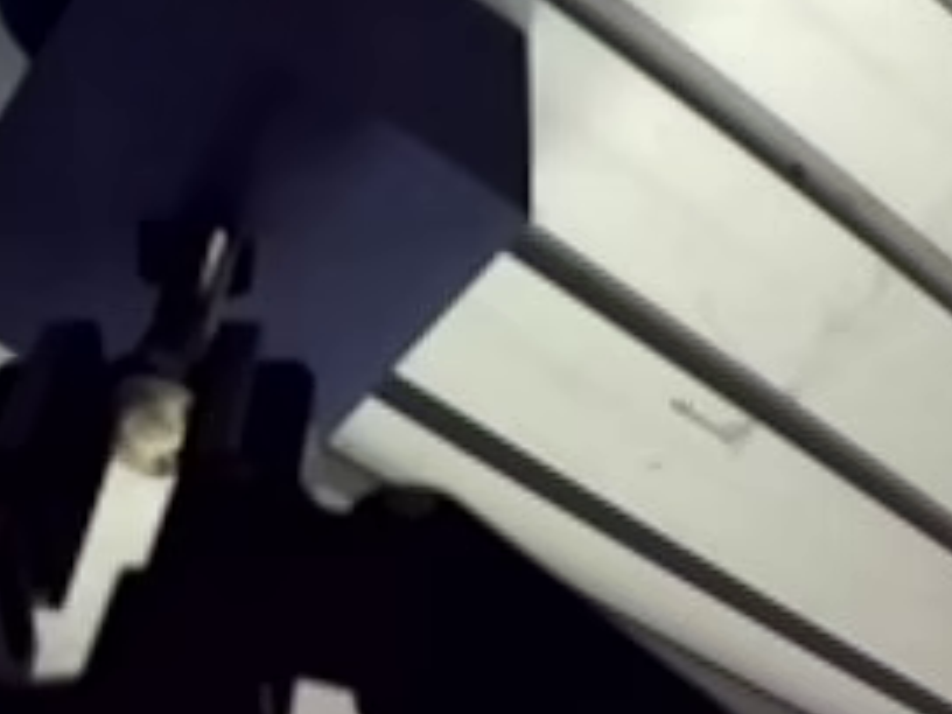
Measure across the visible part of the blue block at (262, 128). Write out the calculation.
True span ≈ 7.5 cm
Endpoints: (34, 68), (525, 197)
Span in pixels = √((525 − 34)² + (197 − 68)²) = 508 px
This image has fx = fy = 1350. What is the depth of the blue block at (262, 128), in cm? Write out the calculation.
Depth = focal length × true span / span in pixels = 1350 × 7.5 / 508 = 19.9 cm
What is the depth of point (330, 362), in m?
0.213
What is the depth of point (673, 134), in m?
0.266
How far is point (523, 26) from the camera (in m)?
0.256
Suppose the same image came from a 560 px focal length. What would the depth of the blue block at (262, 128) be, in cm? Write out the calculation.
Depth = focal length × true span / span in pixels = 560 × 7.5 / 508 = 8.3 cm
